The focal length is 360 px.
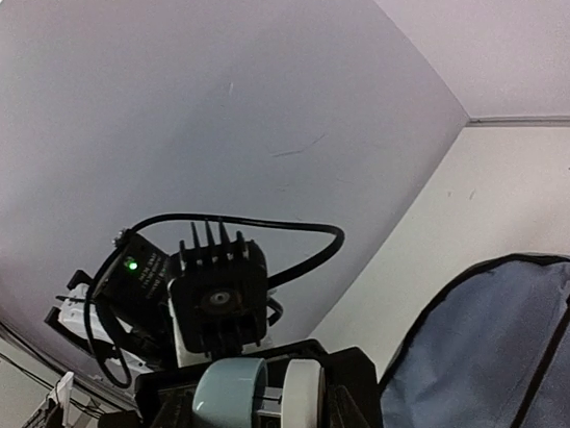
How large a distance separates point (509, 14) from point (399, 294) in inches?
21.25

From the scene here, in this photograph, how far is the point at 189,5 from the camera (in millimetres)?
595

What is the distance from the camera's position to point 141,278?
0.688 ft

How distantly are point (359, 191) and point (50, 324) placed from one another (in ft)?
2.048

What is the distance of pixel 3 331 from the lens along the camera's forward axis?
560 mm

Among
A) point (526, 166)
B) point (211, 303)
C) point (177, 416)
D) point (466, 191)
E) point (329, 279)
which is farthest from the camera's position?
point (329, 279)

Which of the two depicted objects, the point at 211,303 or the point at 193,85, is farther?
the point at 193,85

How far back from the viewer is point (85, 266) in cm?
61.4

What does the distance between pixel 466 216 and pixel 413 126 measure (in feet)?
0.866

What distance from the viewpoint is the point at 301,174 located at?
0.713 meters

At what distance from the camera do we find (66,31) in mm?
532

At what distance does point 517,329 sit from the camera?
29.8cm

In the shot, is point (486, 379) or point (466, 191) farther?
point (466, 191)

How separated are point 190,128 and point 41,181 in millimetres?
308

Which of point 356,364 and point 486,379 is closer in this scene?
point 356,364

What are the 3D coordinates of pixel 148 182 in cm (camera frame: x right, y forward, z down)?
(-25.2, 62.8, -5.9)

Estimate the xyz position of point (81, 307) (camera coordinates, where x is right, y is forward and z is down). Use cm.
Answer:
(-23.9, 36.6, 11.0)

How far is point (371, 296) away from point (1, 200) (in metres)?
0.758

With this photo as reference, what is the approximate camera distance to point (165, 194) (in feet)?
2.103

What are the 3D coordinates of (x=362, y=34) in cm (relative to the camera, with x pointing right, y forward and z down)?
(17.1, 70.5, -39.0)

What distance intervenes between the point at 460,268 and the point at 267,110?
45.2cm

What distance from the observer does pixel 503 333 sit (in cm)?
30.9

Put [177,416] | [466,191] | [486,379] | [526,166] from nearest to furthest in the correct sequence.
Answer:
[177,416] < [486,379] < [526,166] < [466,191]
